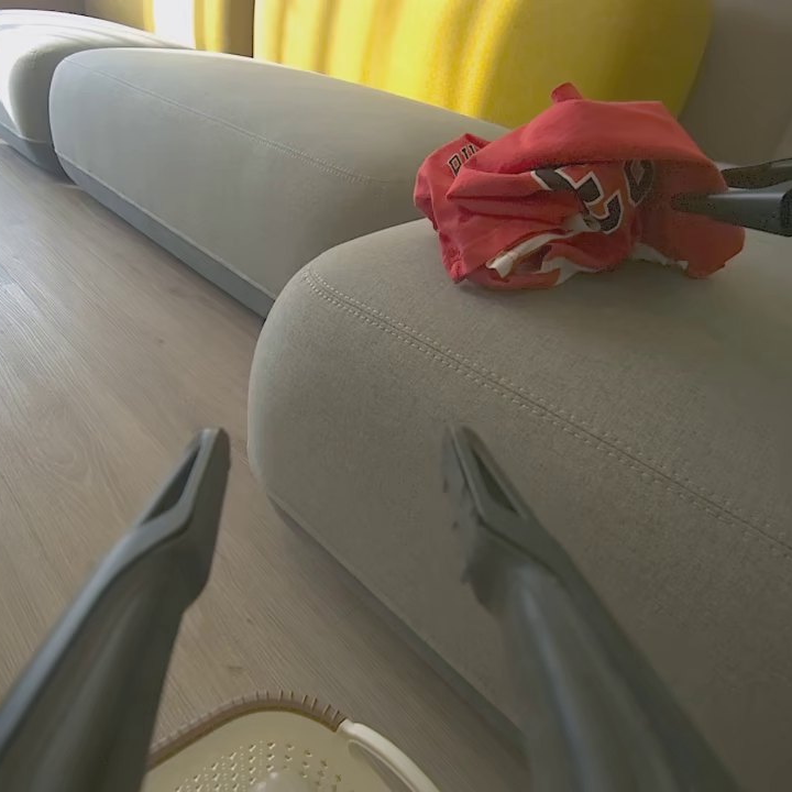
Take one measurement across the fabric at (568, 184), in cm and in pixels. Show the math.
True size ≈ 21.1 cm
Endpoints: (414, 195), (719, 174)
Size in pixels = √((719 - 414)² + (195 - 174)²) = 306 px
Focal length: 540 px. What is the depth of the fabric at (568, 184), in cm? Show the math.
Distance = focal length × true size / size in pixels = 540 × 21.1 / 306 = 37.2 cm
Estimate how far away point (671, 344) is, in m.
0.37
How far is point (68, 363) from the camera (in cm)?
87.8
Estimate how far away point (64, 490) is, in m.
0.67
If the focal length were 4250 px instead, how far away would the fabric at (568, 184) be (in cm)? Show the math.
Distance = focal length × true size / size in pixels = 4250 × 21.1 / 306 = 293.1 cm
